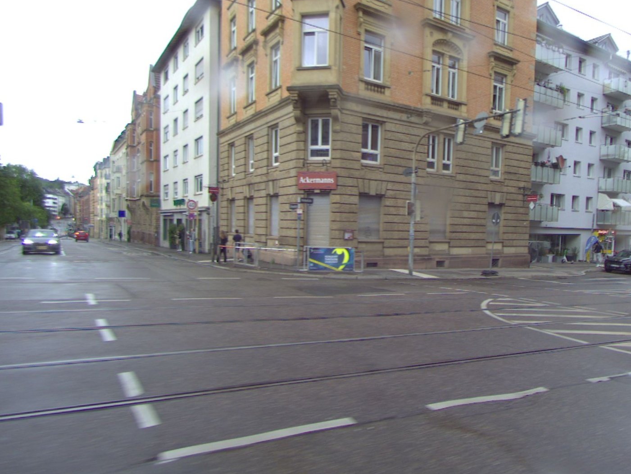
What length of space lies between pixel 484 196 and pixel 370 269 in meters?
10.4

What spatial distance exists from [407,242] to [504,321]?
1117 cm

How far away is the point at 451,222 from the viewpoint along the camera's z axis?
23.5 meters

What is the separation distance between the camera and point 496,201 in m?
25.6

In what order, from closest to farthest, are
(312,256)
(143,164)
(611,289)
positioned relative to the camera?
(611,289), (312,256), (143,164)

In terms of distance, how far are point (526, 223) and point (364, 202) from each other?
18185 millimetres

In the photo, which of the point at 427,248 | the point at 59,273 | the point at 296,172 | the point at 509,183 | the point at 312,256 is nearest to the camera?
the point at 59,273

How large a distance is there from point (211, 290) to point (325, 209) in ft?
34.2

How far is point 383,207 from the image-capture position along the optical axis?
21160 mm

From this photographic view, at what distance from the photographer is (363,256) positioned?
2055 centimetres

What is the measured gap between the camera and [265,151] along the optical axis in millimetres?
23170

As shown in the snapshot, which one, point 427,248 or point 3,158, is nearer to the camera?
point 427,248

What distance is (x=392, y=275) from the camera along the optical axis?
1772 cm

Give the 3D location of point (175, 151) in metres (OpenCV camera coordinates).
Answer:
(-12.26, -7.20, 40.41)

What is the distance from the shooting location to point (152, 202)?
47073 mm

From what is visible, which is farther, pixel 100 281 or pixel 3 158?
pixel 3 158

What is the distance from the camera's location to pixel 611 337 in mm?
6793

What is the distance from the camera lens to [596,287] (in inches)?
591

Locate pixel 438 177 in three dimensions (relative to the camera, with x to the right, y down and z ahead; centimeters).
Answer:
(645, -297, 2289)

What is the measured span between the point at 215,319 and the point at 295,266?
34.3 feet

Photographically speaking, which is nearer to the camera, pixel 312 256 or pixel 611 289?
pixel 611 289

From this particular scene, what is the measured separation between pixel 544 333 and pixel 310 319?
385 cm

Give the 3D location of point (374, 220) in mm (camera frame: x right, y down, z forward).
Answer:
(2890, -766, 21254)
